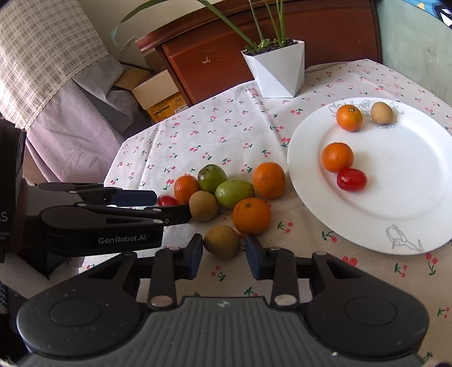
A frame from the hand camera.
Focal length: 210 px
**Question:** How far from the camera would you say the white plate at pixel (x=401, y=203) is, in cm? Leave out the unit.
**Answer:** 12.4

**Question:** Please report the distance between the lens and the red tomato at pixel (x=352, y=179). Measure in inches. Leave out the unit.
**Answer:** 5.6

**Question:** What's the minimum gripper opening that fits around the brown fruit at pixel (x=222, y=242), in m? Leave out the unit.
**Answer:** 0.029

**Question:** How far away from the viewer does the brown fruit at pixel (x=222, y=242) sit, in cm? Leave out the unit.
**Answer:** 15.3

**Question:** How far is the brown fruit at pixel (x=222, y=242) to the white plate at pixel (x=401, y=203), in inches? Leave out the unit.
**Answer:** 5.9

